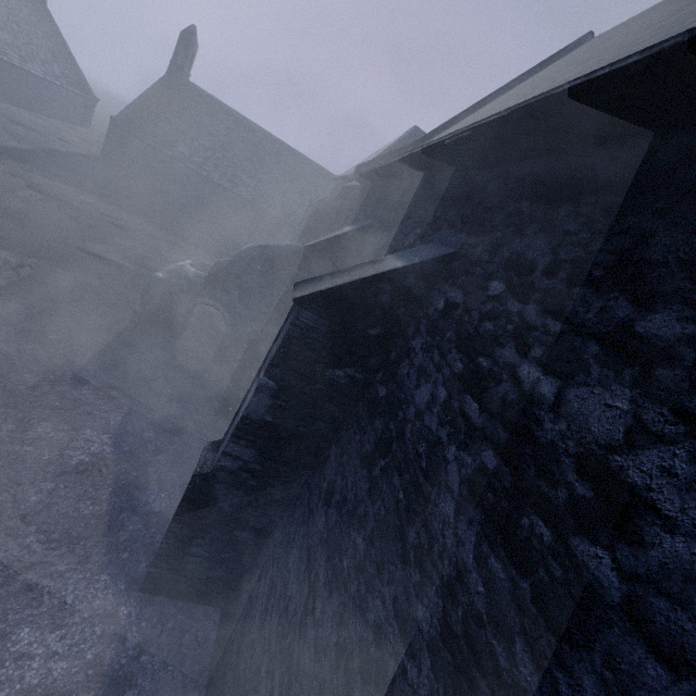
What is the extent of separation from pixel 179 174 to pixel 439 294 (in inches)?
1335

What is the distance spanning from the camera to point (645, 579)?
1164 mm

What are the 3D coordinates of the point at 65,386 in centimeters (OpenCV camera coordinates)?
(-583, 80, 720)

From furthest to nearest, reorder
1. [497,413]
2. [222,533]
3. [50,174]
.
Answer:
[50,174], [222,533], [497,413]

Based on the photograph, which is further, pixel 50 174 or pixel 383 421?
pixel 50 174

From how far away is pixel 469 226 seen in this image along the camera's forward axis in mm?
3373

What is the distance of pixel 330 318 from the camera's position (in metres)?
3.49

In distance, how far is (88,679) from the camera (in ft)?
12.9

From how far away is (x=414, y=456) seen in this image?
258 cm

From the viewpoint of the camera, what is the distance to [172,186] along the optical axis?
99.1 feet

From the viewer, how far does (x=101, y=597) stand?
460cm

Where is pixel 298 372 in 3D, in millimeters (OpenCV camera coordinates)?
(-532, 263, 3742)

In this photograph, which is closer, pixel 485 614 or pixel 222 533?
pixel 485 614

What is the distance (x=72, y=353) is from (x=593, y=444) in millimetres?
9948

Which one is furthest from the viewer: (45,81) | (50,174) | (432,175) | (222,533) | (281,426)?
(45,81)

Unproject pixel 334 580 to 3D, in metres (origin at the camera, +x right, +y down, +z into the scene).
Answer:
(-0.11, 1.88, 2.82)

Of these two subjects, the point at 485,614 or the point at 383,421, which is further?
the point at 383,421

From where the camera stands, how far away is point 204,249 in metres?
21.2

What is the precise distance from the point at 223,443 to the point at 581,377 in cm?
390

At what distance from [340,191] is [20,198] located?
13.7 metres

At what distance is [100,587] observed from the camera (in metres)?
4.68

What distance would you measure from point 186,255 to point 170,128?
19251 millimetres

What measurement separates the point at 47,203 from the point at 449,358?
62.8ft
